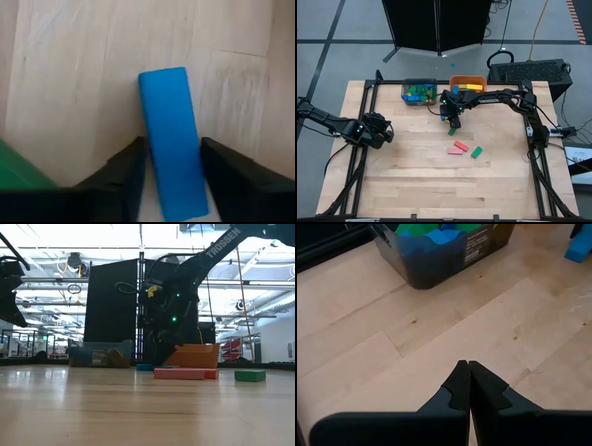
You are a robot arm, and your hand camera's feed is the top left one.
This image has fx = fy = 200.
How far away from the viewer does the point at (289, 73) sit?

114 mm

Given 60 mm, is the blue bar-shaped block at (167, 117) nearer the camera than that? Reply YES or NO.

NO

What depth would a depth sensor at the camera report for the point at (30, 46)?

103 mm

